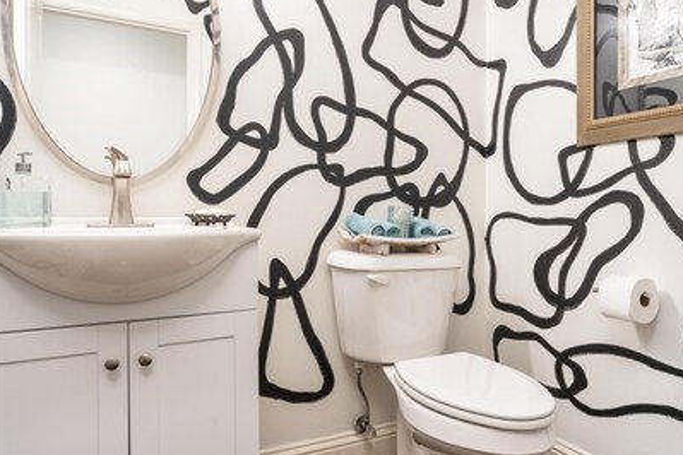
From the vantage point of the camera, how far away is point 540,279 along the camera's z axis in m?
1.72

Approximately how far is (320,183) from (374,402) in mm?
822

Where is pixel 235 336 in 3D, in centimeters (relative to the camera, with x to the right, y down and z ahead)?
(-27, 28, 127)

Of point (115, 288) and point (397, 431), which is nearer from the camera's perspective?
point (115, 288)

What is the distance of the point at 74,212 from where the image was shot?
139 cm

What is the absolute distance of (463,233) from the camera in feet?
6.33

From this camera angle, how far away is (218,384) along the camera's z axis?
49.0 inches

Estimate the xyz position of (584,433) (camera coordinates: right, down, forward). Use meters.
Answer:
(0.79, 0.67, 1.57)

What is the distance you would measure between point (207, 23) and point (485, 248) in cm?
131

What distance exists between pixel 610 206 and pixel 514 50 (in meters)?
0.71

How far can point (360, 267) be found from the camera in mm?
1532

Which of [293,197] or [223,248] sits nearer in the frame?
[223,248]

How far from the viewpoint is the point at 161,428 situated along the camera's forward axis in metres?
1.19

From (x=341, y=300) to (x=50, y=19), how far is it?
1.17 metres

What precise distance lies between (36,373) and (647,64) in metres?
1.74

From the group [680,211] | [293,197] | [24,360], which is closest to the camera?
[24,360]

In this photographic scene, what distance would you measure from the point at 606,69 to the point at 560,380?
3.38ft

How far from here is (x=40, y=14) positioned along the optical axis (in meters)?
1.35

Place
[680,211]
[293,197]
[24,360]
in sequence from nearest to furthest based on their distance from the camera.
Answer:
[24,360]
[680,211]
[293,197]

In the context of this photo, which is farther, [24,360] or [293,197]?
[293,197]

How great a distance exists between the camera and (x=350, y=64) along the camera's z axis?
1.71 m

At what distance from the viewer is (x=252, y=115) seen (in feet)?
5.19

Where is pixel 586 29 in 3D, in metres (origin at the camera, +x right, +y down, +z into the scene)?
(0.78, -0.63, 1.50)
